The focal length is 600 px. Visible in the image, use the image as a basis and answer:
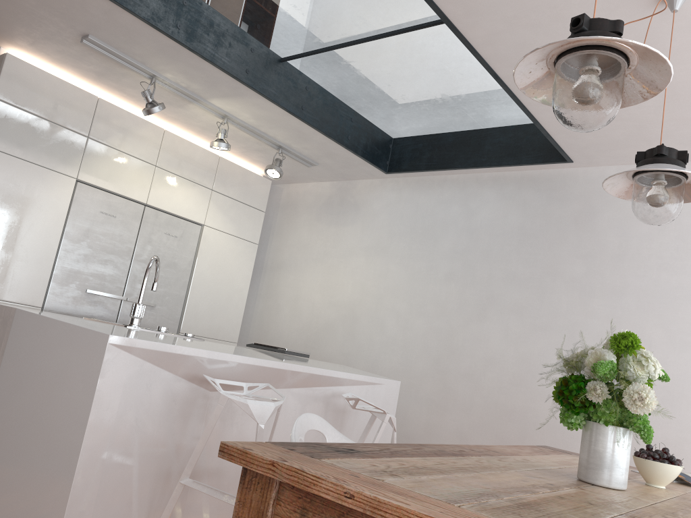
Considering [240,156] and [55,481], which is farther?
[240,156]

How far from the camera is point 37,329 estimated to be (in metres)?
2.48

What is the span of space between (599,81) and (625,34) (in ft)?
4.54

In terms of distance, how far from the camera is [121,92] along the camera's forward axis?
4285 millimetres

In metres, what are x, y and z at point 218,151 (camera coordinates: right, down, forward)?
(-1.11, -0.94, 5.23)

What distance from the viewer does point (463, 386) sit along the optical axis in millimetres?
4209

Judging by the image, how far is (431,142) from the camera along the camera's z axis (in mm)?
4727

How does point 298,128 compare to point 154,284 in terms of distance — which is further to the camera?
point 298,128

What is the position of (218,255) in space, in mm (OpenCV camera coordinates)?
(-1090, -32, 5156)

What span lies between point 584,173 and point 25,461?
11.9 feet

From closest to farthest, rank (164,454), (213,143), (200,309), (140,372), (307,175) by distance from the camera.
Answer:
(140,372)
(164,454)
(213,143)
(200,309)
(307,175)

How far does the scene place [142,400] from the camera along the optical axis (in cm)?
252

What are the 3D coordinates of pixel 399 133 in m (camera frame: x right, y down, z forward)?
(0.44, -1.02, 4.85)

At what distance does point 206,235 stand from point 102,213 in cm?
93

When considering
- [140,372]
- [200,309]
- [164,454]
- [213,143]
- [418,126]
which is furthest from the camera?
[200,309]

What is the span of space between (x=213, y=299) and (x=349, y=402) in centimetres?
228

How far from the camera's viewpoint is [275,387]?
3161 millimetres

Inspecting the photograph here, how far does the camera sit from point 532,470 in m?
1.72

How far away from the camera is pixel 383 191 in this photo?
200 inches

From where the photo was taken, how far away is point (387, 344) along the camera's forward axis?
4683 mm

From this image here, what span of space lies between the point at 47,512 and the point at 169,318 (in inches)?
103

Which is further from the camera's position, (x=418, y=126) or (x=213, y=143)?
(x=418, y=126)

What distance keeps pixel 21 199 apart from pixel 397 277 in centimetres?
272
